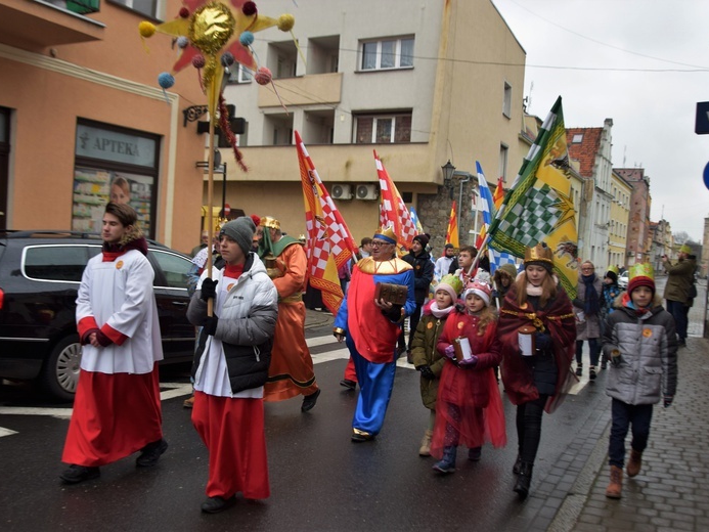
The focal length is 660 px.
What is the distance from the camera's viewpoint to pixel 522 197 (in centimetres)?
602

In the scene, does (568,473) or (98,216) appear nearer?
(568,473)

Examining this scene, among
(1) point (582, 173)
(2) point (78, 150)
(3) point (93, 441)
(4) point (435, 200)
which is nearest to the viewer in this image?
(3) point (93, 441)

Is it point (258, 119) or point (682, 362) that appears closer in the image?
point (682, 362)

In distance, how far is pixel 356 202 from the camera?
78.2 ft

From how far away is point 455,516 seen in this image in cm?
451

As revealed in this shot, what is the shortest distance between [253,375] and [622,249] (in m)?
74.1

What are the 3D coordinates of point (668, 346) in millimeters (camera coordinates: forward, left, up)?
(4948, -2337, -598)

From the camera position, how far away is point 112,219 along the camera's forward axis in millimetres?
4804

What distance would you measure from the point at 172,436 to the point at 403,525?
99.5 inches

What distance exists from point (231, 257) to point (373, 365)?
7.57 ft

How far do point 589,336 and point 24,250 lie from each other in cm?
772

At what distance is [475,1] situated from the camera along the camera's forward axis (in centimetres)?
2377

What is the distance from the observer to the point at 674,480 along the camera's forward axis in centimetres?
540

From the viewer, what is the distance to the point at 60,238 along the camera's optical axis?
702 centimetres

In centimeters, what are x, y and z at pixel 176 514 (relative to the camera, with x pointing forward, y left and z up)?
(421, 113, -158)

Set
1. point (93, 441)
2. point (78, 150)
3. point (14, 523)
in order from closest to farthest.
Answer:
point (14, 523), point (93, 441), point (78, 150)

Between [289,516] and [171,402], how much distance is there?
3168 millimetres

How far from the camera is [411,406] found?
7.57m

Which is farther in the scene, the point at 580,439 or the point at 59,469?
the point at 580,439

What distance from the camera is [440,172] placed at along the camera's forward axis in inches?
874

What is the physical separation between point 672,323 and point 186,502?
3738 mm

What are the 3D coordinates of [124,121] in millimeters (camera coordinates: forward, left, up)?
(12550, 4361, 2743)
